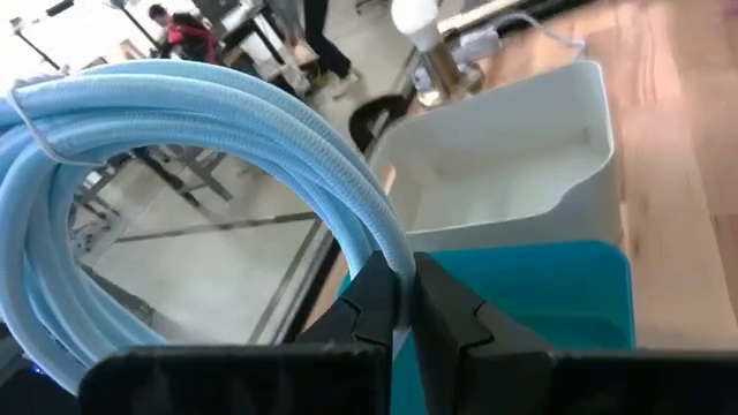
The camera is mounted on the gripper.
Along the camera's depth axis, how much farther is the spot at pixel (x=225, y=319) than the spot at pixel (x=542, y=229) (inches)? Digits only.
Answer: 73.8
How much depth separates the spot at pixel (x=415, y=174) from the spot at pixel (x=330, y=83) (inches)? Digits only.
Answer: 147.1
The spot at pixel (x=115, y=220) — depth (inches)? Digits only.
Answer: 153.3
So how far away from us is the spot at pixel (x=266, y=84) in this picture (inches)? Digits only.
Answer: 3.5
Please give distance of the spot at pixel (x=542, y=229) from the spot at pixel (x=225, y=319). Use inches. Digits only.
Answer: 86.2
